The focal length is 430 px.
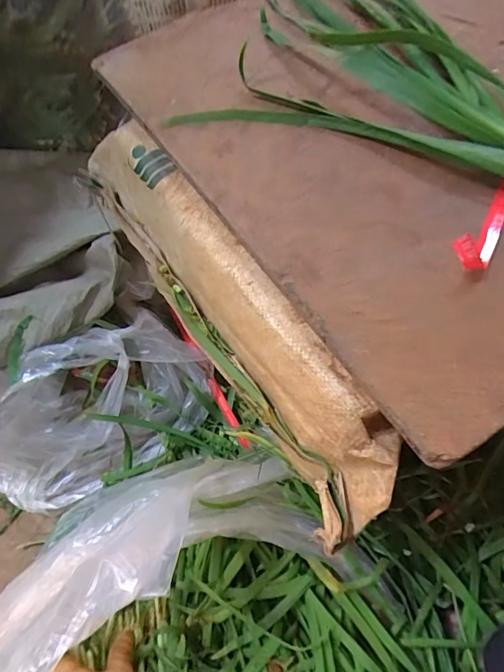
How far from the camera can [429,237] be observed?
0.985 ft

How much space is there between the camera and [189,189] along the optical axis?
0.349 metres

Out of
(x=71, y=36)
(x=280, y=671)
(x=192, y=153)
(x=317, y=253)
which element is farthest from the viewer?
(x=71, y=36)

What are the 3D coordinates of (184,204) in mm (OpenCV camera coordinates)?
(-55, -106, 345)

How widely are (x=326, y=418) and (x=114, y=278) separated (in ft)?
1.297

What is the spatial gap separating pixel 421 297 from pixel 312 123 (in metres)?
0.180

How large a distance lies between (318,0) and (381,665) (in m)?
0.636

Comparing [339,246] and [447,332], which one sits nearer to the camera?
[447,332]

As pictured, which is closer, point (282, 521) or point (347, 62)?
point (347, 62)

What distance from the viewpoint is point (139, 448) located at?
59.6 cm

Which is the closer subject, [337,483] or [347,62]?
[337,483]

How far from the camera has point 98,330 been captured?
1.832 feet

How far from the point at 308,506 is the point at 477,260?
0.936 ft

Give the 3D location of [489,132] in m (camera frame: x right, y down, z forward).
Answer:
(0.174, -0.149, 0.311)

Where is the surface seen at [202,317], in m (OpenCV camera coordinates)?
(-0.045, -0.017, 0.391)

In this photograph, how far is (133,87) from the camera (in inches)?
15.35

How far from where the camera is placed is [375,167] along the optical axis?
0.328 m

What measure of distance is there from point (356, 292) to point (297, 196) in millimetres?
93

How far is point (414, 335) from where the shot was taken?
27.0 centimetres

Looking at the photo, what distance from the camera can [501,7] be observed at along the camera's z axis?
40.6cm

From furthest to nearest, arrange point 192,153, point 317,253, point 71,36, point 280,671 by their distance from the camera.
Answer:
point 71,36, point 280,671, point 192,153, point 317,253

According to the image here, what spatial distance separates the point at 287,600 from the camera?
397mm

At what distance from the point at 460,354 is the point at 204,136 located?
260 mm
